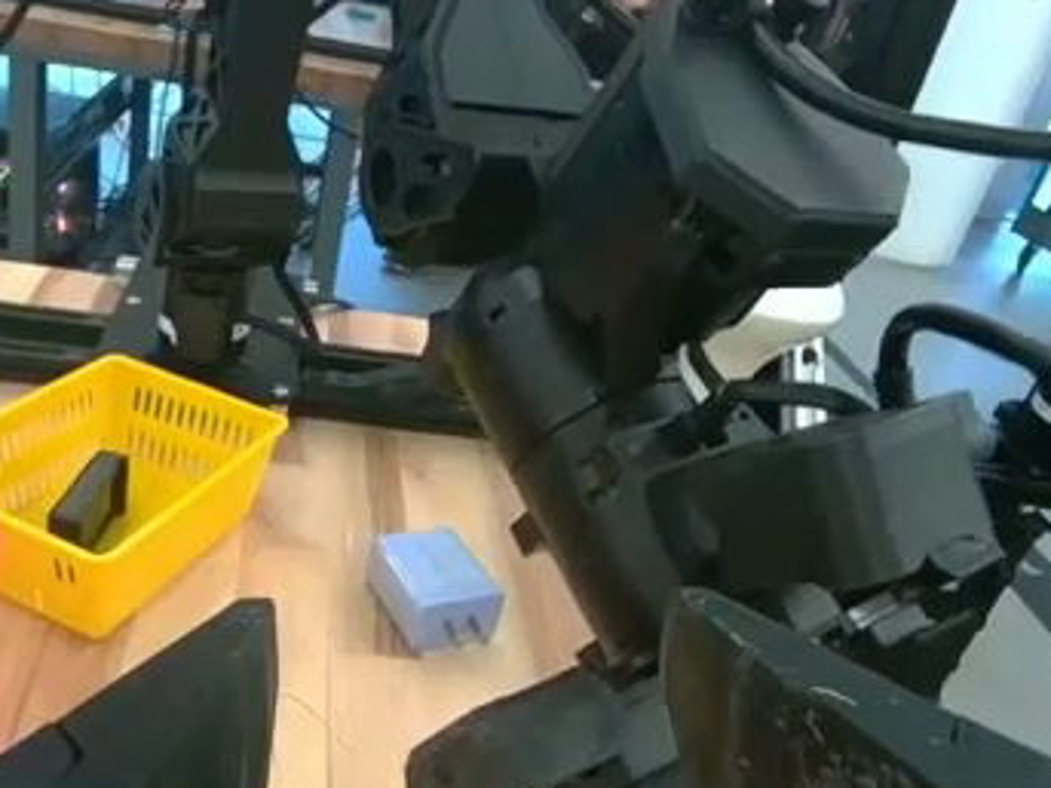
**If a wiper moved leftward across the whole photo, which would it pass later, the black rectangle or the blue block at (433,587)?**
The black rectangle.

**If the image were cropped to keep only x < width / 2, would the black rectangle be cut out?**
No.

